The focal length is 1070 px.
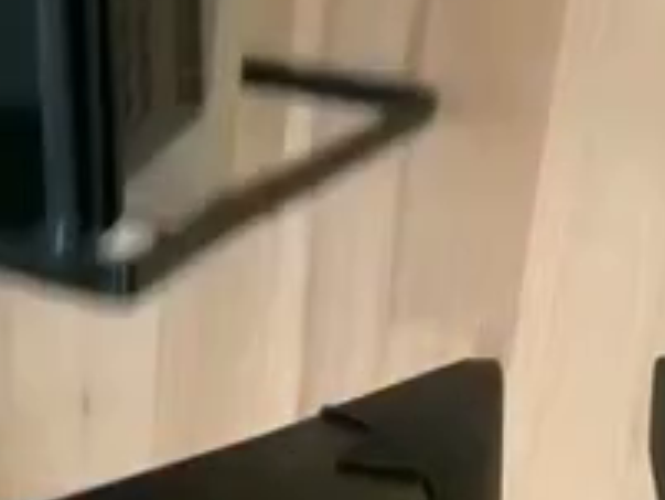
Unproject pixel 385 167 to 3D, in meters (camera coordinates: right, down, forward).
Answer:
(0.020, -0.029, 0.380)

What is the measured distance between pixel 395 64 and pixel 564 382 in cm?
12.5

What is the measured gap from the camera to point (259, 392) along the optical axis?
0.41 meters

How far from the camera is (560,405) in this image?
1.198 ft

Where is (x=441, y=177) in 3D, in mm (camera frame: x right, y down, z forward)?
(39, -26, 372)

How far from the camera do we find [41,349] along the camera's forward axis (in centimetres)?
44.5

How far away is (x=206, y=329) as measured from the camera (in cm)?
41.4

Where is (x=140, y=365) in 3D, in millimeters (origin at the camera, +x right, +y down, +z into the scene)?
(-72, 44, 428)

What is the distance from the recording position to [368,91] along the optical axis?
379 mm

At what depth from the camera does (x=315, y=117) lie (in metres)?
0.39

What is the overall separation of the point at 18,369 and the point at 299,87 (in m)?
0.17

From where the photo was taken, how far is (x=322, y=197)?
1.280 feet

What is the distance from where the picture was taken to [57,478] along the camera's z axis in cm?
44.9

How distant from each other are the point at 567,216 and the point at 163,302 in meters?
0.16

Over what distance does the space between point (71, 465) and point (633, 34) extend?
0.904ft

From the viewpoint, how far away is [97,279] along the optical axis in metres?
0.23
